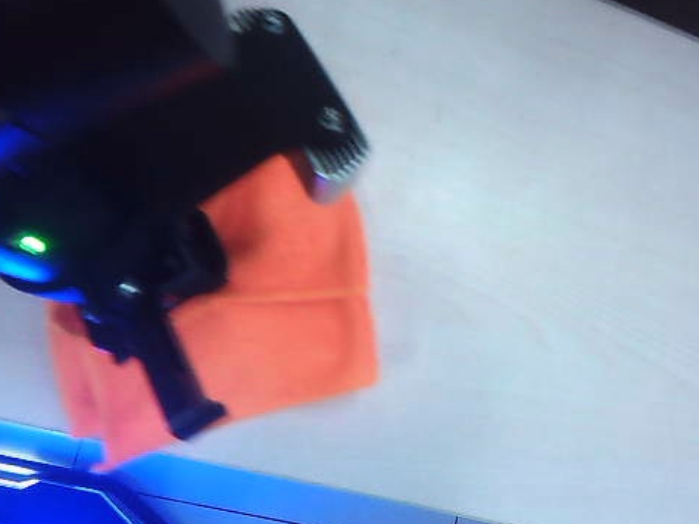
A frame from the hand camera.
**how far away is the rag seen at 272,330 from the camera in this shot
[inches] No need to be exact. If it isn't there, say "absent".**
13 inches

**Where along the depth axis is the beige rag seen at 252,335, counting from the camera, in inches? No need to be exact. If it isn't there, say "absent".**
absent

